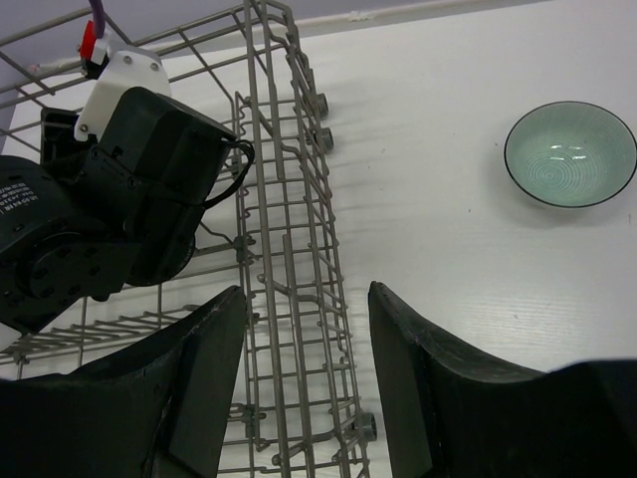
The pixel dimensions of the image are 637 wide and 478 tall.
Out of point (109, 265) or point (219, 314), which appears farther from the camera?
point (109, 265)

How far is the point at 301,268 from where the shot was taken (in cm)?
44.3

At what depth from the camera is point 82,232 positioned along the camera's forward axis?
20.0 centimetres

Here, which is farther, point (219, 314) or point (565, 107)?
point (565, 107)

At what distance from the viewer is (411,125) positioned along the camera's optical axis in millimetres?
478

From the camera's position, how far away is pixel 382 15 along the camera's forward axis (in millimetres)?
541

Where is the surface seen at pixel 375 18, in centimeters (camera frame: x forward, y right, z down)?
(54.3, 7.7, -31.1)

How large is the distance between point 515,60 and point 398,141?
0.557ft

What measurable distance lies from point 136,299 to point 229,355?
41.3 cm

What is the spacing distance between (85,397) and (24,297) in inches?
7.10

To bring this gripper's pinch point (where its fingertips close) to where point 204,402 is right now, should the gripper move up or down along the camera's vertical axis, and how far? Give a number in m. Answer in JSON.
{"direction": "down", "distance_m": 0.020}

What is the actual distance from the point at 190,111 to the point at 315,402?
29.9 centimetres

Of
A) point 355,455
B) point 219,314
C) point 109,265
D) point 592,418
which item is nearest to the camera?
point 592,418

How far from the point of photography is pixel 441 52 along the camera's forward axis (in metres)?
0.496

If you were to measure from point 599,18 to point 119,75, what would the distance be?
522 mm

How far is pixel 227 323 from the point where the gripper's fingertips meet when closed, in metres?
0.039

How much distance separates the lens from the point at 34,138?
0.639 metres

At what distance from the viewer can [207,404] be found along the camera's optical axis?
97mm

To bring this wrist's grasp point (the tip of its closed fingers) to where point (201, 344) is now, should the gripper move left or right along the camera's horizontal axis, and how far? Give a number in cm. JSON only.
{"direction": "left", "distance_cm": 2.3}

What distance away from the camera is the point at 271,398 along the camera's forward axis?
40.8 cm

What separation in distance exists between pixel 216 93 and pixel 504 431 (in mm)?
591

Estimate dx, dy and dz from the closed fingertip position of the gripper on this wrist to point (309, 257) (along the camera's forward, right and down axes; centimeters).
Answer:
(29.4, -0.8, -0.2)

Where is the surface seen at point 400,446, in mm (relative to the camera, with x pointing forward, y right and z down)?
(92, 19, 48)

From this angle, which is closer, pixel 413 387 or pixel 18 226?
pixel 413 387

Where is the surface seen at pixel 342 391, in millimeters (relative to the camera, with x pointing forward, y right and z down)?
(408, 23, 156)

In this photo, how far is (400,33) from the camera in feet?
1.706

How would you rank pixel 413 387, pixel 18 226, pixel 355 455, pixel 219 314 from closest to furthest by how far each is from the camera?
pixel 413 387 < pixel 219 314 < pixel 18 226 < pixel 355 455
